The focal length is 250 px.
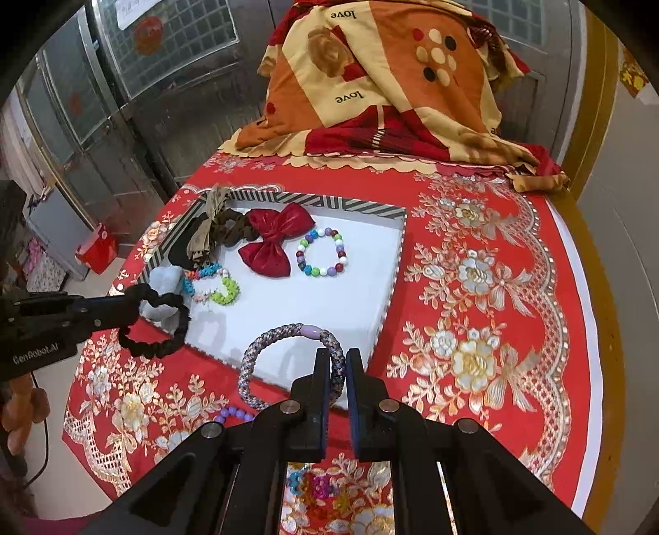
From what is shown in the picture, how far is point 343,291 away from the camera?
0.893 ft

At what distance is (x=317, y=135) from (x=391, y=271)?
1.102 feet

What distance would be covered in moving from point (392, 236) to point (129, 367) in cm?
39.6

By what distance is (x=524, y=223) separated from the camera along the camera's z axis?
297 millimetres

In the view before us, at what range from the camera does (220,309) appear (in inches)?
11.08

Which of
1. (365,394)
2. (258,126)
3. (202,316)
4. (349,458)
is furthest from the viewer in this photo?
(258,126)

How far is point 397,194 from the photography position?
35.5cm

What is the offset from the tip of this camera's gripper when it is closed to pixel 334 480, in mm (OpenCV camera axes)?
(1, 128, 48)

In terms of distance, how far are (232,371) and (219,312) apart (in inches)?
2.94

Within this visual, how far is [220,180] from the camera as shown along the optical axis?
0.455 metres

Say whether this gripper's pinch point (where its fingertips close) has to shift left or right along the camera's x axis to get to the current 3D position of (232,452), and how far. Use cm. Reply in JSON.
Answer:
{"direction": "left", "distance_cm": 3.0}

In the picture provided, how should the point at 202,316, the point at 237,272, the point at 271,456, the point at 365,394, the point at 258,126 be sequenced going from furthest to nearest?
the point at 258,126 → the point at 237,272 → the point at 202,316 → the point at 365,394 → the point at 271,456

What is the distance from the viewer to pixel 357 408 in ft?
0.259

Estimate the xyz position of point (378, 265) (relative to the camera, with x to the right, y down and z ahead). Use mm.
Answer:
(52, -31, 285)

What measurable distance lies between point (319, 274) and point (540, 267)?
0.296m

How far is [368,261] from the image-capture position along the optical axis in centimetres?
28.9

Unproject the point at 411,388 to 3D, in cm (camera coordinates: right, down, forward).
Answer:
(7.3, 8.8, 21.3)

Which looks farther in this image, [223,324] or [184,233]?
[184,233]

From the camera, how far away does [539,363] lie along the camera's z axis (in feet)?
0.646

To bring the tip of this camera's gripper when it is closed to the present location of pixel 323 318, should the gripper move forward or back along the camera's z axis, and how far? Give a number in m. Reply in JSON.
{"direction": "forward", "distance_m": 0.129}

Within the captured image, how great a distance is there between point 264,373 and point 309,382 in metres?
0.161

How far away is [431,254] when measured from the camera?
0.946 ft

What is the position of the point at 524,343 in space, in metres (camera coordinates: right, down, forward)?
(0.207, 0.055, 0.212)

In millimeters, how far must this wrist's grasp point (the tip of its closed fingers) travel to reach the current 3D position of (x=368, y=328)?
122

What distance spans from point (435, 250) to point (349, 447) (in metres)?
0.238

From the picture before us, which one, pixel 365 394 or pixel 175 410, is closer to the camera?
pixel 365 394
